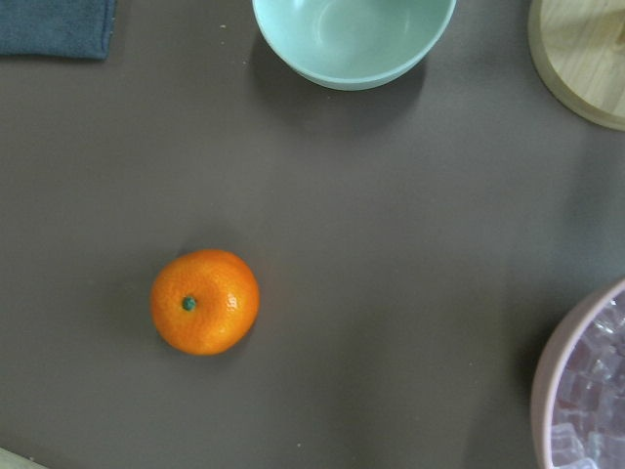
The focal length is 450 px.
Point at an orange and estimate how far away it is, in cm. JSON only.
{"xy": [205, 298], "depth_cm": 28.9}
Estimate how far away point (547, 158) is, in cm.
32.6
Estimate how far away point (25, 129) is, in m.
0.37
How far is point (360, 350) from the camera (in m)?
0.33
